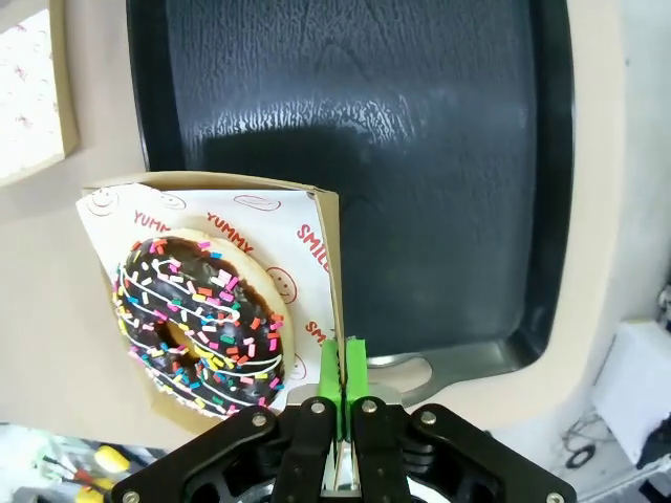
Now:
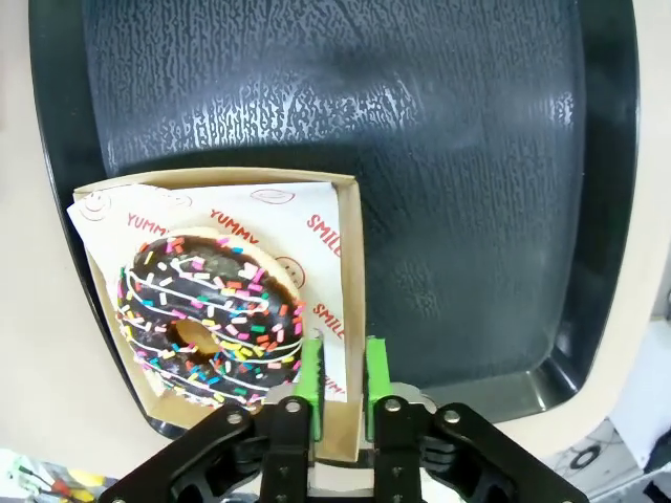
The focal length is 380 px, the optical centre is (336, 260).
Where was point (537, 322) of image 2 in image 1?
[505, 300]
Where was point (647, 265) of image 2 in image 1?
[596, 258]
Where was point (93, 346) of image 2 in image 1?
hidden
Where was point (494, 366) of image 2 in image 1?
[474, 334]
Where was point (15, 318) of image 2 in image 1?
[86, 303]
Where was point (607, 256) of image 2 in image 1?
[554, 249]
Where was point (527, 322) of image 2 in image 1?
[497, 300]
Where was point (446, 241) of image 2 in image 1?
[434, 239]
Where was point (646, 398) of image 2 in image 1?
[636, 396]
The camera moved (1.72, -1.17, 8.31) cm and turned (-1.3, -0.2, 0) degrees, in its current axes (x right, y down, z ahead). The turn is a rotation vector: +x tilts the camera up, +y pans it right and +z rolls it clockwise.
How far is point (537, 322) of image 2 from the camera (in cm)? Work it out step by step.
Match in image 1: (505, 300)
Lens distortion: too large to triangulate
Depth ≈ 21.2 cm
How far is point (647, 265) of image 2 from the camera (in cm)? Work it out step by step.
Match in image 1: (596, 258)
Lens distortion: too large to triangulate
Depth ≈ 20.2 cm
